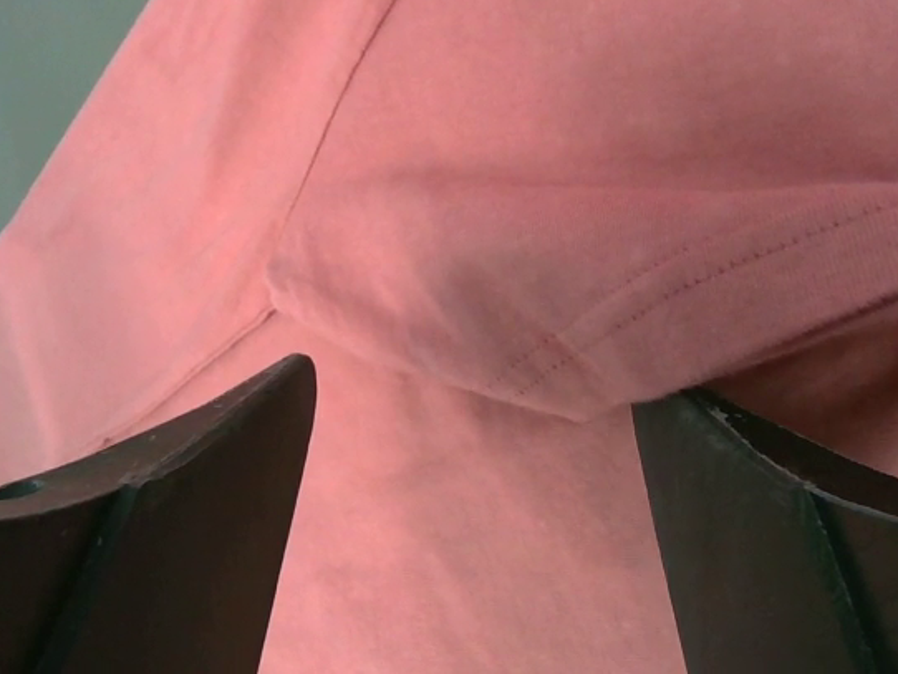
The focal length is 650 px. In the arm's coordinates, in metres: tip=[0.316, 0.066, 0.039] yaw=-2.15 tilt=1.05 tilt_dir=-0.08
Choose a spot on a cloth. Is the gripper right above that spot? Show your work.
Cloth: pixel (542, 153)
Spot straight below the gripper: (495, 366)
Gap right in the image ≈ 0.007 m
Gap up in the image ≈ 0.051 m
Image right, in the arm's axes = (cos(yaw), sin(yaw)) = (cos(-2.15), sin(-2.15)) = (-0.547, -0.837)
Image up, in the arm's axes = (-sin(yaw), cos(yaw)) = (0.837, -0.547)
Move = gap right * image right + gap up * image up = 0.007 * (-0.547, -0.837) + 0.051 * (0.837, -0.547) = (0.039, -0.034) m
Target = tip + move = (0.316, 0.066) + (0.039, -0.034) = (0.355, 0.032) m
Distance to move = sqrt(0.039^2 + (-0.034)^2) = 0.052 m
Lined up (within 0.02 m)? 0.052 >= 0.02, so no
